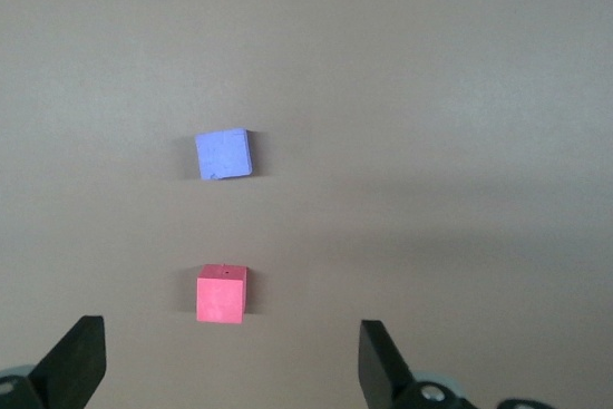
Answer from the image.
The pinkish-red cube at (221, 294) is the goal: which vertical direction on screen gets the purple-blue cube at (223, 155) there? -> Down.
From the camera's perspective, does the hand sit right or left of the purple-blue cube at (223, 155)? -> Right.
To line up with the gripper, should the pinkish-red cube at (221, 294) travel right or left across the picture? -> Right.
